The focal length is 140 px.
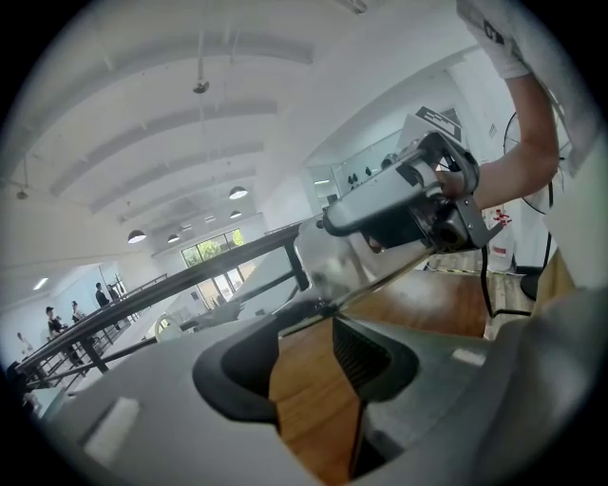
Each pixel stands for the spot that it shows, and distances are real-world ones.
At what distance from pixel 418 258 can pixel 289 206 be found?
13.600ft

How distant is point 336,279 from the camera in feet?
0.38

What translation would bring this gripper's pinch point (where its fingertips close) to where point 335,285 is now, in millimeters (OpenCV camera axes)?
(18, -19, 5)

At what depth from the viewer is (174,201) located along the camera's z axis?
3.55 m

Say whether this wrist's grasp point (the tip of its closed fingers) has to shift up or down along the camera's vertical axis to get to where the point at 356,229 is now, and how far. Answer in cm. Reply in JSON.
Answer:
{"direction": "up", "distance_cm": 6.6}

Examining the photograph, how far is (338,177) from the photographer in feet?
13.18

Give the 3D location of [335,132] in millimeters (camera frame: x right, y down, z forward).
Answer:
(494, -1799, 1945)

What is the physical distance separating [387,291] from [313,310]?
41.9 cm

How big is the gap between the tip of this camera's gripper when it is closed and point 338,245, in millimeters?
57

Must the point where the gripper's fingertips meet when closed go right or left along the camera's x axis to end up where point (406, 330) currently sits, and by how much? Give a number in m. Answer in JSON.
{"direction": "right", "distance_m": 0.032}

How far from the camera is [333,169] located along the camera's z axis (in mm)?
3923

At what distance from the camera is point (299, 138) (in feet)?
8.35

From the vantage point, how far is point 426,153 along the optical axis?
0.341 feet

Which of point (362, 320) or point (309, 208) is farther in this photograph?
point (309, 208)

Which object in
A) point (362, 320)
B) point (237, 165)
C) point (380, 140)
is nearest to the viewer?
point (362, 320)

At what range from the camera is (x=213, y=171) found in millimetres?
3458

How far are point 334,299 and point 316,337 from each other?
31.5 cm

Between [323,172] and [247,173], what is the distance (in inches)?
96.98

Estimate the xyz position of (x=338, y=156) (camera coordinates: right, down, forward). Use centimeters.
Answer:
(89.7, -235.2, 344.2)

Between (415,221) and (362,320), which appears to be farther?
(415,221)

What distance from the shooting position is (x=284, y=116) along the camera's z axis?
252.6cm

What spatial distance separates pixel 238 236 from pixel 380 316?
5.81 m

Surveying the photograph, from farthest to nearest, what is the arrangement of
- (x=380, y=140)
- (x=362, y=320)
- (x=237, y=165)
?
(x=237, y=165), (x=380, y=140), (x=362, y=320)

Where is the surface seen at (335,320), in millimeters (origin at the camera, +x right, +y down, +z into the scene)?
(17, 42, 72)

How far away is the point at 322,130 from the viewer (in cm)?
205.3

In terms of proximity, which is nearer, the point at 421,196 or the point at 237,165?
the point at 421,196
